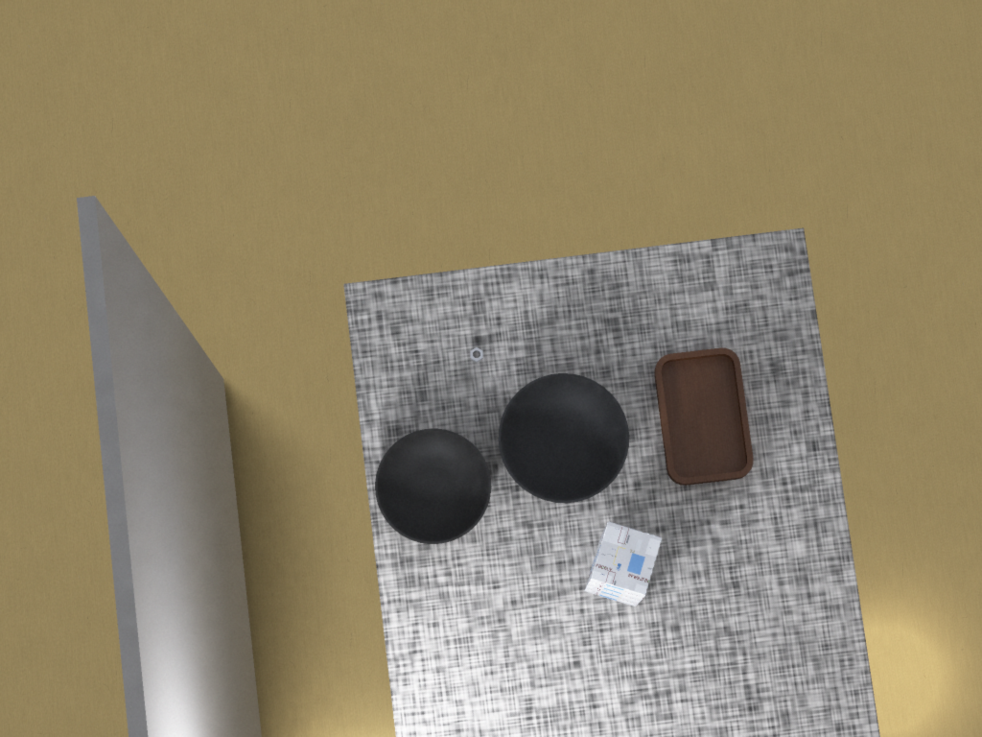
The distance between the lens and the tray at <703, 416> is 3.0 meters.
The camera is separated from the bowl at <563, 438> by 3.0 meters.
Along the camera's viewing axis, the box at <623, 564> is 2.8 meters out.
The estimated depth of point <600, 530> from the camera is 3.0 meters.
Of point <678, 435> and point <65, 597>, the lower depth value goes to point <678, 435>.
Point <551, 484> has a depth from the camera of 3.0 meters.
